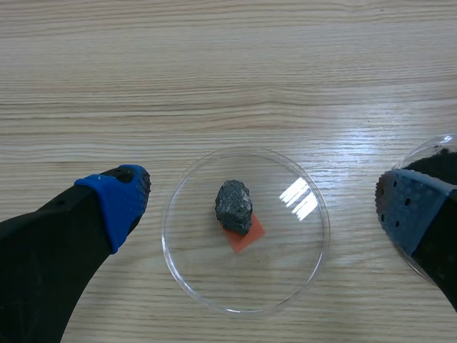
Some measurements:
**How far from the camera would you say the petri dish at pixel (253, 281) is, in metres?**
around 0.156 metres

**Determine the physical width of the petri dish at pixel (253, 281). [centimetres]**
around 9.7 centimetres

